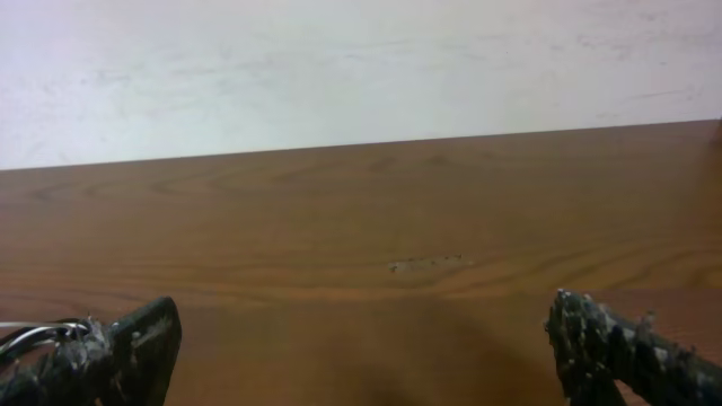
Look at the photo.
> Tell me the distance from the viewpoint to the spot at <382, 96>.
58.0 centimeters
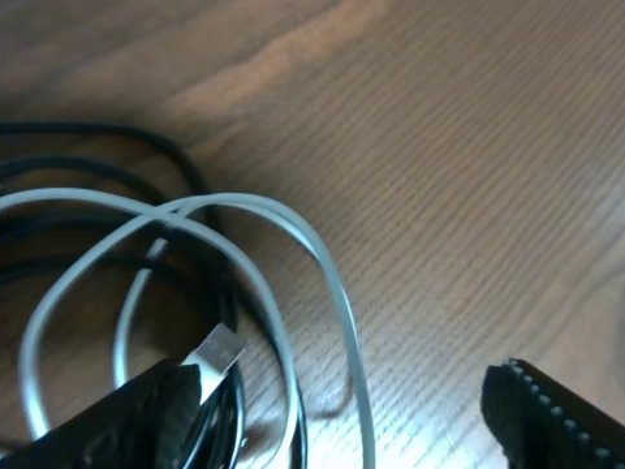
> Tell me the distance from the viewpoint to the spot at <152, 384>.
8.4 centimeters
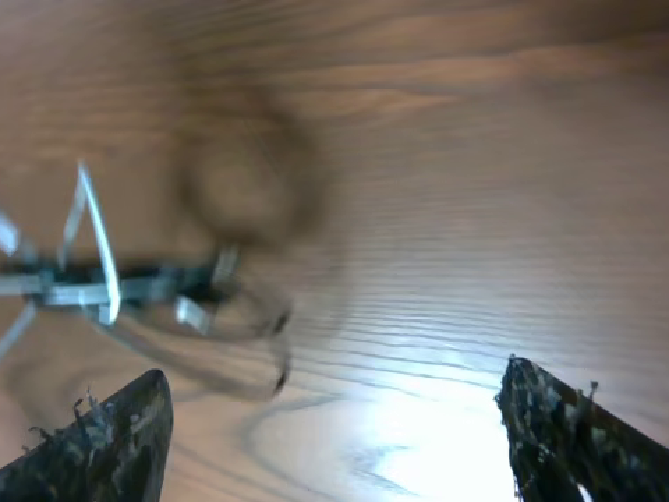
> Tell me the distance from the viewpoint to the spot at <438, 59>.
25.4 centimeters
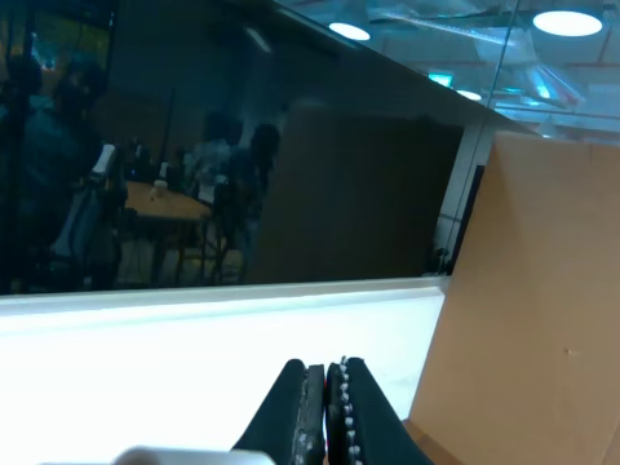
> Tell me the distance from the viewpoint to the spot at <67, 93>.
48.7 centimeters
